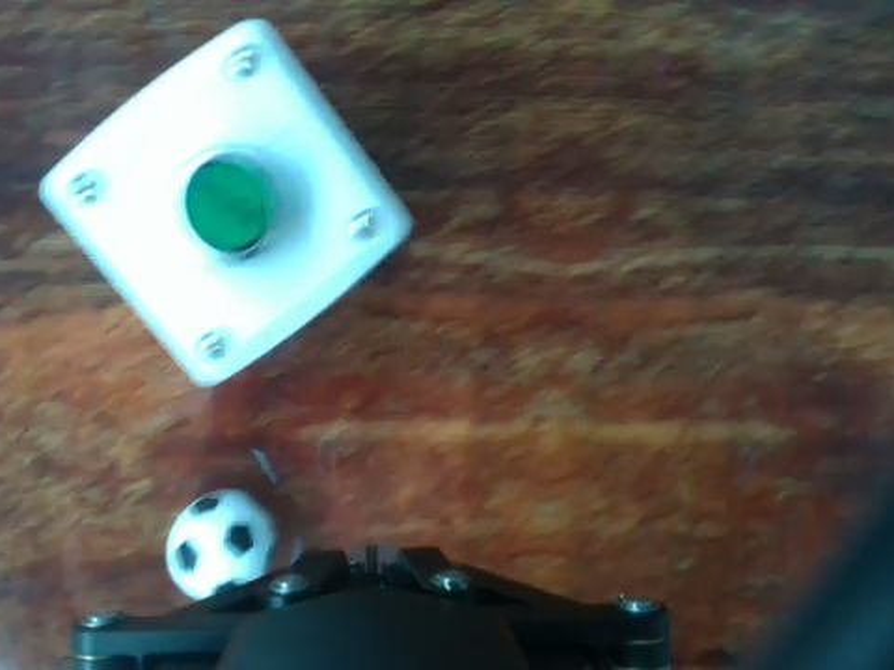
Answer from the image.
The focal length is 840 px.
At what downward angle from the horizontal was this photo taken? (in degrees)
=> 78 degrees
